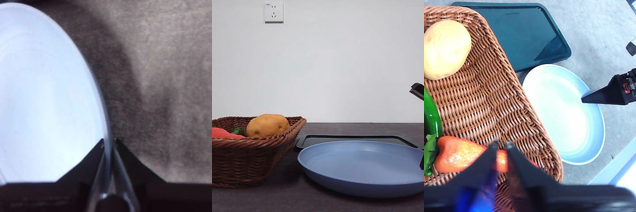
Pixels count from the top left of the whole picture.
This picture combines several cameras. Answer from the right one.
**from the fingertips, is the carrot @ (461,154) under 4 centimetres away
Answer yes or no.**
No

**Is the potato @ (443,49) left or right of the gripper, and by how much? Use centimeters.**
Left 7.3 centimetres

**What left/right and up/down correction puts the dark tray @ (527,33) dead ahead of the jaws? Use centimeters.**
Right 5.8 centimetres, up 6.7 centimetres

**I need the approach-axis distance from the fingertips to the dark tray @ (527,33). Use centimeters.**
Roughly 36.7 centimetres

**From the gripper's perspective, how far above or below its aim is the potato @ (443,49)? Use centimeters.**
Up 5.0 centimetres

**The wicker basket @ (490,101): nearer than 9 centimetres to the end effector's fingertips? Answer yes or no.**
No

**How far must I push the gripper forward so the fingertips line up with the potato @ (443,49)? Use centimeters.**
Roughly 14.7 centimetres

